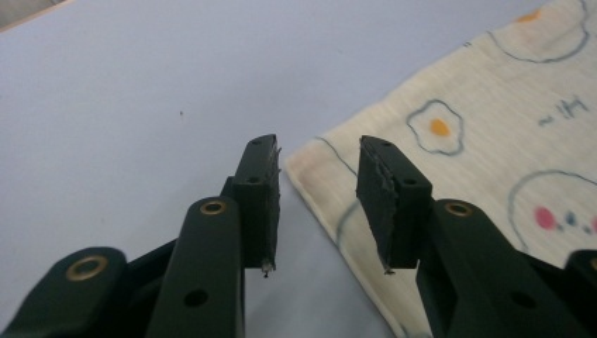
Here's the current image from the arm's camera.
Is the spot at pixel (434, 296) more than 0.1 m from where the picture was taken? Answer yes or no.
No.
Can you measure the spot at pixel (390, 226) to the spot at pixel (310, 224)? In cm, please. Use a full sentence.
The segment joining the spot at pixel (390, 226) and the spot at pixel (310, 224) has a length of 5.1 cm.
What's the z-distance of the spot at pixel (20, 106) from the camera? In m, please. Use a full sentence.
The camera is separated from the spot at pixel (20, 106) by 0.159 m.
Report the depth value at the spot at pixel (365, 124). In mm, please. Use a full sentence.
In camera coordinates, the spot at pixel (365, 124) has a depth of 149 mm.
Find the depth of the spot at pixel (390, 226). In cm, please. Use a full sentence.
In this image, the depth of the spot at pixel (390, 226) is roughly 7.9 cm.
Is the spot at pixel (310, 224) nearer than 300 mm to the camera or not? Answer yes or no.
Yes.
